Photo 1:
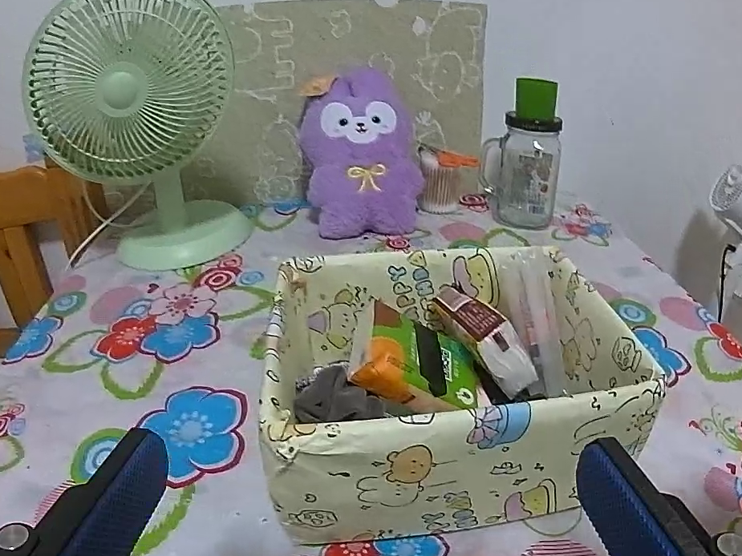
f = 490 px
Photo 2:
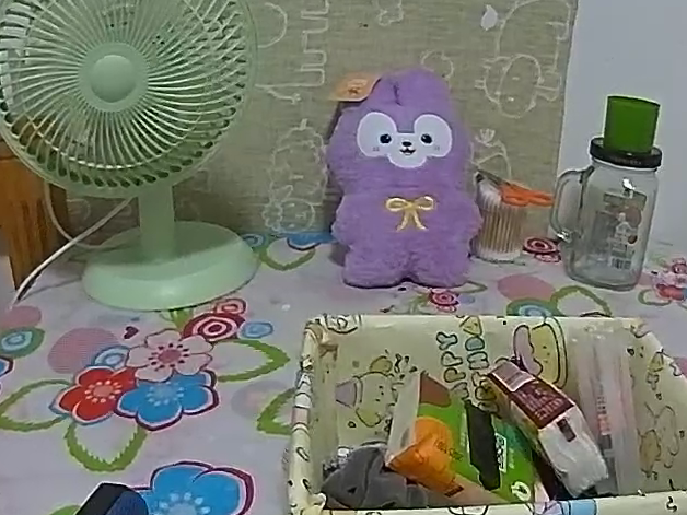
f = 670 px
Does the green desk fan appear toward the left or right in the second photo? left
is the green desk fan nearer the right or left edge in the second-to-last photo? left
